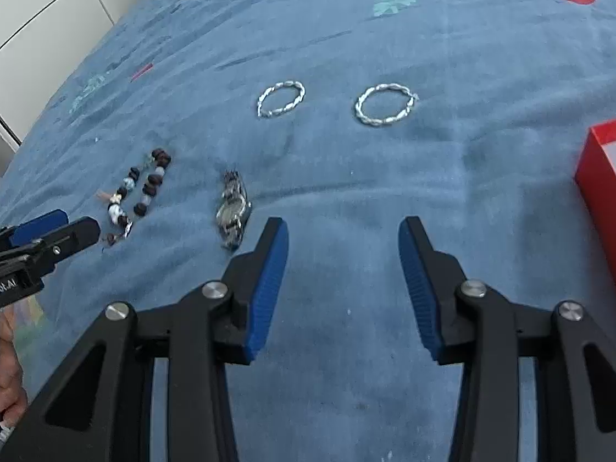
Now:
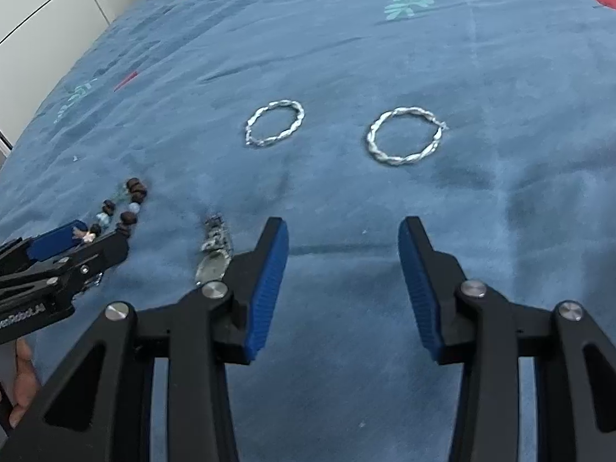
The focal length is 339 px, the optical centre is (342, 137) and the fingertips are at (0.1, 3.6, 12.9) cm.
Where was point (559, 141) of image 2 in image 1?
[508, 106]
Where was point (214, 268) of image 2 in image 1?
[232, 210]
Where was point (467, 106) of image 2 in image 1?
[435, 82]
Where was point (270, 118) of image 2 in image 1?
[277, 95]
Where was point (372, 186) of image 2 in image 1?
[358, 141]
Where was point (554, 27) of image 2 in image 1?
[516, 20]
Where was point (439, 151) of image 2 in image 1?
[411, 115]
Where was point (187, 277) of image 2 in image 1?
[208, 220]
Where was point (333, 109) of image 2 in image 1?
[328, 87]
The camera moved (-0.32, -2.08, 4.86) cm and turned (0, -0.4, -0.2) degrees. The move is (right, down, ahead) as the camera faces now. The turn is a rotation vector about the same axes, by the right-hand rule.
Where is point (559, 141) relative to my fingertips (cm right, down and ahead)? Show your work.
Same point in image 1: (508, 106)
Lens distortion: too large to triangulate
Depth ≈ 14.5 cm
Right of the camera ≈ 10.9 cm
Down from the camera ≈ 0.2 cm
From the fingertips = (right, down, depth) - fingertips = (10.9, 0.2, 14.5) - (0.1, 3.6, 12.9) = (10.8, -3.4, 1.6) cm
Between the fingers? no
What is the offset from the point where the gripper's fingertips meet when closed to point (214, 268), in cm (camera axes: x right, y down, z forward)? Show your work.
Same point in image 1: (232, 210)
Lens distortion: too large to triangulate
Depth ≈ 15.2 cm
Right of the camera ≈ -6.4 cm
Down from the camera ≈ 6.6 cm
From the fingertips = (right, down, depth) - fingertips = (-6.4, 6.6, 15.2) - (0.1, 3.6, 12.9) = (-6.5, 3.0, 2.3) cm
Between the fingers? no
